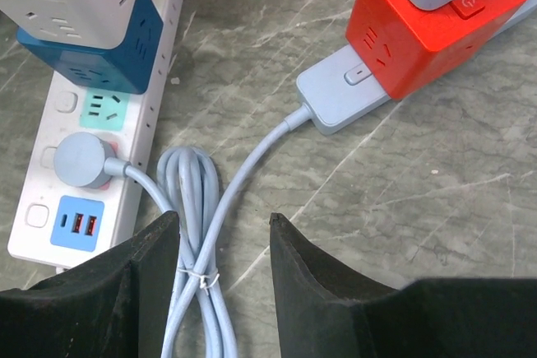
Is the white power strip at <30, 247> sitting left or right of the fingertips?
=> left
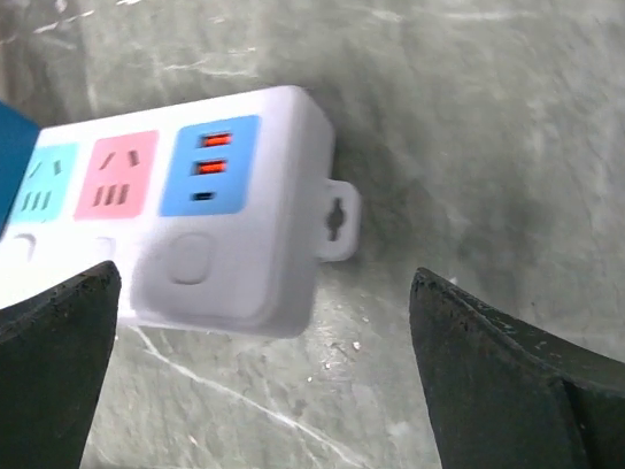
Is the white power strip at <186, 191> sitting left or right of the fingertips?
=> left
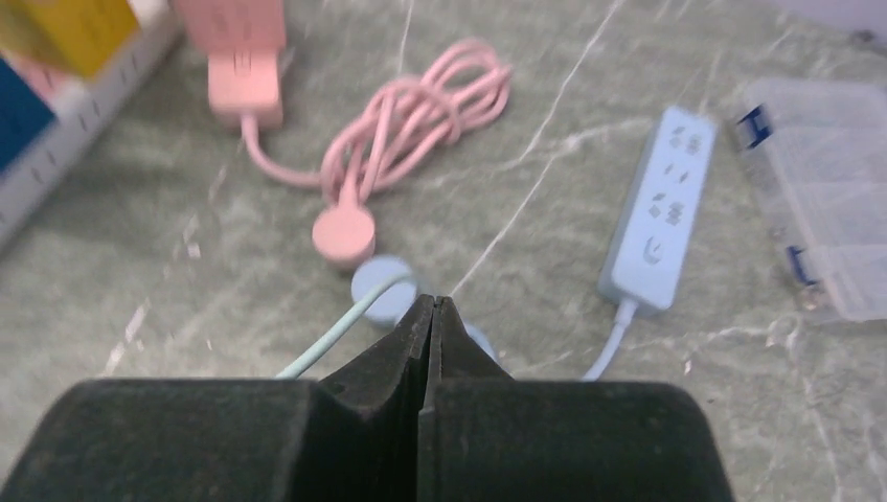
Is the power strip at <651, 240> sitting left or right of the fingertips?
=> right
